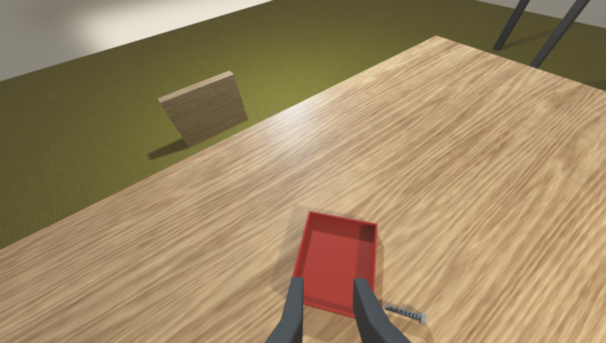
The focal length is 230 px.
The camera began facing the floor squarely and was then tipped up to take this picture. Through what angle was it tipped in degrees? 38
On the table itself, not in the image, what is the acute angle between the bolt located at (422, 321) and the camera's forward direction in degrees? 69
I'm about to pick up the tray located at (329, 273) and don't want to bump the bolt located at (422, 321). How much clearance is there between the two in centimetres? 1.7
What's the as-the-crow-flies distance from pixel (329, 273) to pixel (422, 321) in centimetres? 13.7
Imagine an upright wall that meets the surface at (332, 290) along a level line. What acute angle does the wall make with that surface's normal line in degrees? 0
